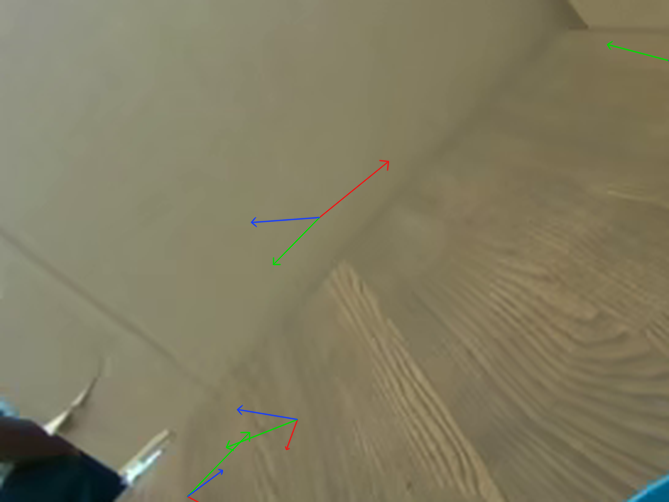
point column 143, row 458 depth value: 104 cm
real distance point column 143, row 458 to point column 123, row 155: 38 cm
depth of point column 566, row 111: 77 cm
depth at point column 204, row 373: 102 cm
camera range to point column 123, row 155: 94 cm
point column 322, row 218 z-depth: 99 cm
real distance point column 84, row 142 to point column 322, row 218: 27 cm
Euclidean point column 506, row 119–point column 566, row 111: 13 cm
